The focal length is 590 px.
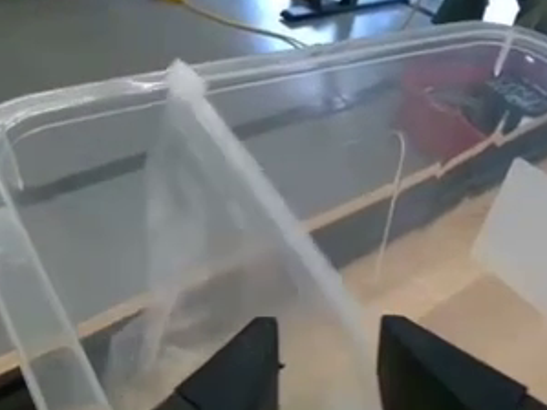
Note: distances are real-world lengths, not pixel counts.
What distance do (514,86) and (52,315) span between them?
0.758 ft

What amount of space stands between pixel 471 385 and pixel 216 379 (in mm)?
32

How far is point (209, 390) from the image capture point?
0.073 m

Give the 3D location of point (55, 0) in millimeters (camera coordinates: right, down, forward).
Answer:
(-943, -879, 2584)

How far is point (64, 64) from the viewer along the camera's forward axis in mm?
2151

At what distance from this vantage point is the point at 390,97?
0.845 ft

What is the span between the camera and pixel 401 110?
0.266 metres

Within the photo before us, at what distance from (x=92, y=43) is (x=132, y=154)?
90.38 inches

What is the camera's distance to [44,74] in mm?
2081

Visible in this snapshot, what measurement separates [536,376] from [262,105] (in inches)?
8.41

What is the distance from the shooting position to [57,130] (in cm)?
18.3

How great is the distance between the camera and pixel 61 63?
2.161 m

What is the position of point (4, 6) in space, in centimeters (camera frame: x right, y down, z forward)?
(-110.7, -81.4, 244.8)

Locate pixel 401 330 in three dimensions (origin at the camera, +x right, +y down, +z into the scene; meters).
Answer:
(0.021, 0.020, 0.095)

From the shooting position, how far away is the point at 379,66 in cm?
24.2

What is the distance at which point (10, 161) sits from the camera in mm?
173

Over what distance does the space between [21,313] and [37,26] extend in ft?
8.216

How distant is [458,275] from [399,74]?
0.524ft
